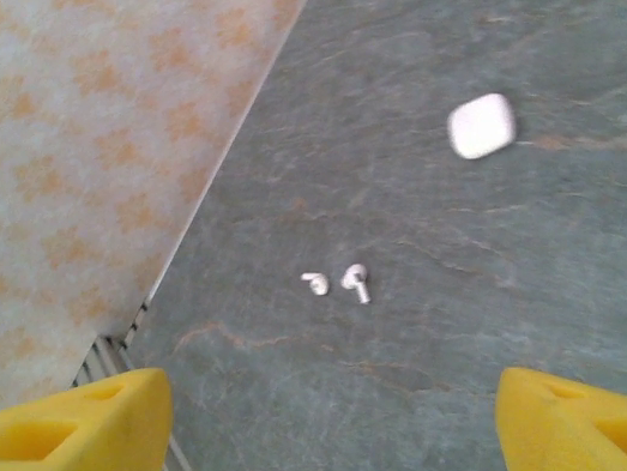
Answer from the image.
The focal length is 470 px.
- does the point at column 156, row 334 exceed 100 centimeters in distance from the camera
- No
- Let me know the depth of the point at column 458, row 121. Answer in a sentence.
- The depth of the point at column 458, row 121 is 34 centimeters.
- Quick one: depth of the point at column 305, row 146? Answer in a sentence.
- The camera's distance to the point at column 305, row 146 comes out to 49 centimeters.
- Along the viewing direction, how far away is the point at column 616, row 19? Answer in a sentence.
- The depth of the point at column 616, row 19 is 30 centimeters.
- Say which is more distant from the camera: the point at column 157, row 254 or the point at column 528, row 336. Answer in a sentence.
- Given the point at column 157, row 254 and the point at column 528, row 336, the farther one from the lens is the point at column 157, row 254.
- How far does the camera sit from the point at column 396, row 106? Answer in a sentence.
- The z-distance from the camera to the point at column 396, row 106 is 42 centimeters.
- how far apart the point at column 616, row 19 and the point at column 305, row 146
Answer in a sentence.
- distance from the point at column 616, row 19 to the point at column 305, row 146 is roughly 29 centimeters
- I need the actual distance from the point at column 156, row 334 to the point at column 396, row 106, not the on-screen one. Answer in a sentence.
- distance from the point at column 156, row 334 to the point at column 396, row 106 is roughly 39 centimeters
